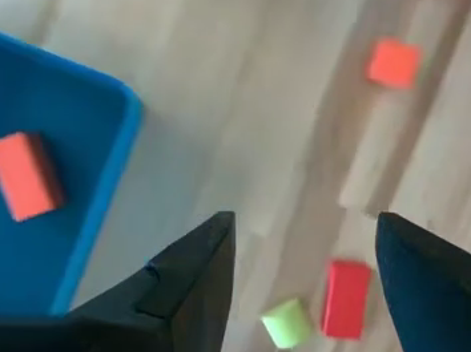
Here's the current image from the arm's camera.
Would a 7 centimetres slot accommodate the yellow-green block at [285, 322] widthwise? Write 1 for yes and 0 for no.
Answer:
1
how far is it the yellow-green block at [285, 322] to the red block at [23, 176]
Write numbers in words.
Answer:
twenty-three centimetres
